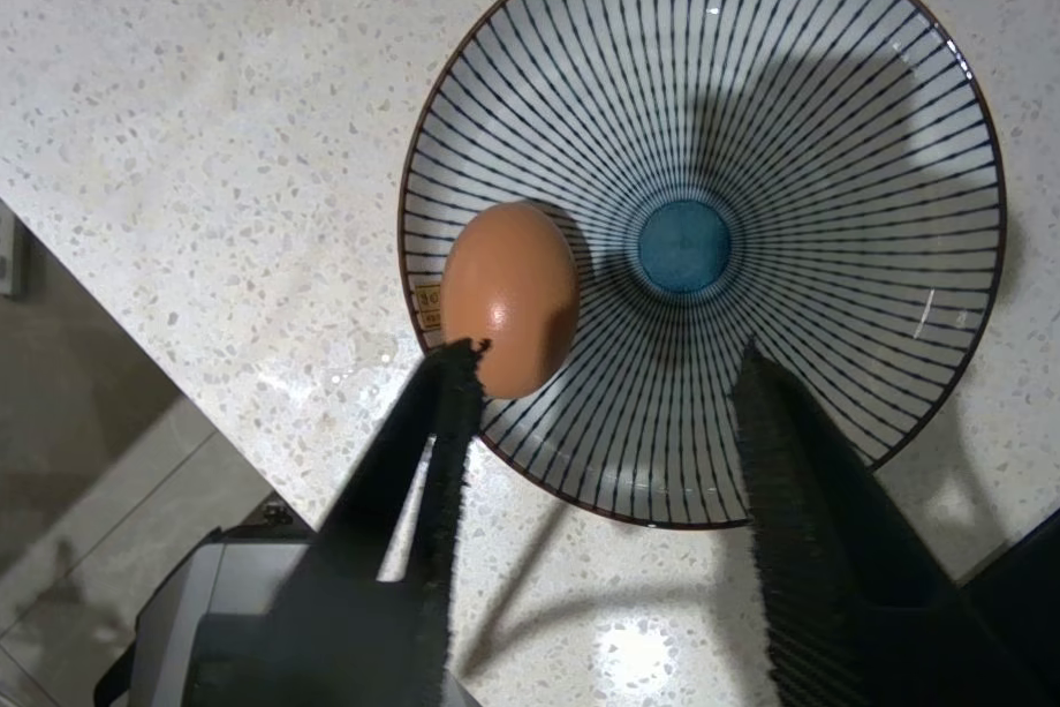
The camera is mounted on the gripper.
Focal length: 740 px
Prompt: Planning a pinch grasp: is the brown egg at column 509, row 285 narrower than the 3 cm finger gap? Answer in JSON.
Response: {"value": false}

